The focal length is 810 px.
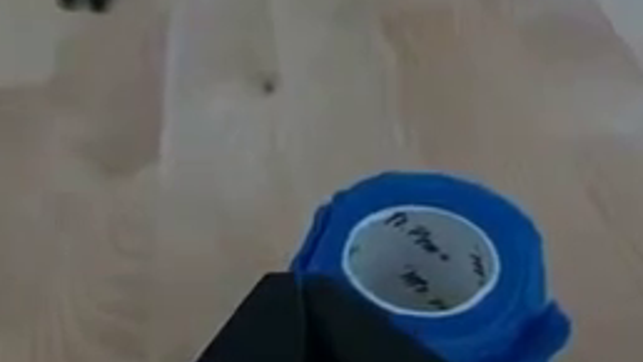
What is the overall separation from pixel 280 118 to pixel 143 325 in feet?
0.319

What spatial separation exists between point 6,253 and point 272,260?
0.079 m

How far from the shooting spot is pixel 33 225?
23.7 cm

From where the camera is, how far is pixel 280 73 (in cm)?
30.1

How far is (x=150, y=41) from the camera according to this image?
1.045ft

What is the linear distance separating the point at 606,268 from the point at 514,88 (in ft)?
0.284

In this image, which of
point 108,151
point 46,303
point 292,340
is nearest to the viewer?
point 292,340

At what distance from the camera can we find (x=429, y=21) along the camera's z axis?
0.329 meters

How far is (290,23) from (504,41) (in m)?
0.083

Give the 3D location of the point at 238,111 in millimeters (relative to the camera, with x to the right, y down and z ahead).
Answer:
(-30, -24, 283)

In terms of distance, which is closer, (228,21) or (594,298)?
(594,298)

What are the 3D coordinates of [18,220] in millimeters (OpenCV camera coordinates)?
(-93, 12, 239)

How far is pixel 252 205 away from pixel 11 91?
0.114 m

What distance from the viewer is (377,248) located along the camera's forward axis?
0.168 meters

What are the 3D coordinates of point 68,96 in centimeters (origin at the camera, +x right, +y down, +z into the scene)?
(-9.4, -3.1, 28.9)

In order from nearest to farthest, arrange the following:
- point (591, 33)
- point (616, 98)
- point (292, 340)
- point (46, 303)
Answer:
point (292, 340) < point (46, 303) < point (616, 98) < point (591, 33)

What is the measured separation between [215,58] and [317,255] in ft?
0.543

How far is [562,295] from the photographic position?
22.1 cm

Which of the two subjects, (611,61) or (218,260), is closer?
(218,260)

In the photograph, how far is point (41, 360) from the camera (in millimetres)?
200

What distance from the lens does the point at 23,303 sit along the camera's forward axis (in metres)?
0.214

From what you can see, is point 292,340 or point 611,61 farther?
point 611,61

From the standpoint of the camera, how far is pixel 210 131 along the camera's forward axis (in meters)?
0.274
